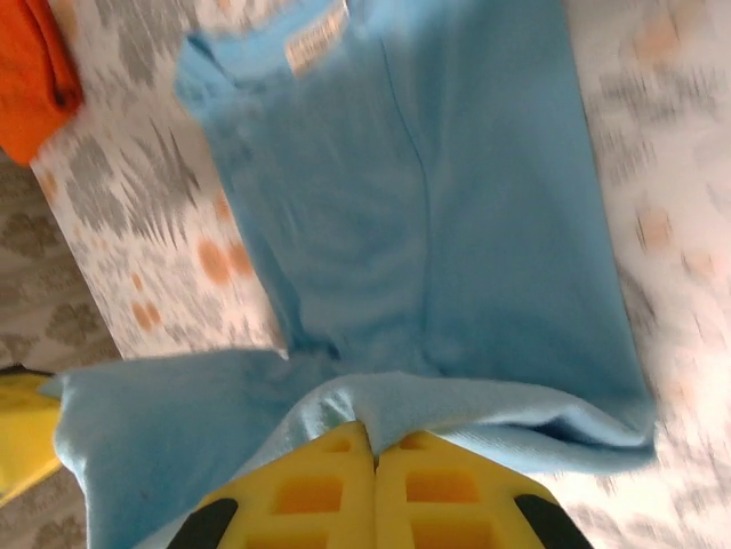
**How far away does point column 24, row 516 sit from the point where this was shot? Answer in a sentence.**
The distance between the lens and point column 24, row 516 is 24.0 in.

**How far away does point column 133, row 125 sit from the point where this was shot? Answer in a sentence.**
The distance between the lens and point column 133, row 125 is 14.3 in.

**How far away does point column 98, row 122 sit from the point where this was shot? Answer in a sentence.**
The distance between the lens and point column 98, row 122 is 15.8 in.

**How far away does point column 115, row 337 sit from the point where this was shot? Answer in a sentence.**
The distance between the lens and point column 115, row 337 is 24.2 in.

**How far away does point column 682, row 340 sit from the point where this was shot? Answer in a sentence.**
The distance between the lens and point column 682, row 340 is 6.5 in.

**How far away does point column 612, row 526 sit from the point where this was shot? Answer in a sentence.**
The distance between the lens and point column 612, row 526 is 8.6 in.

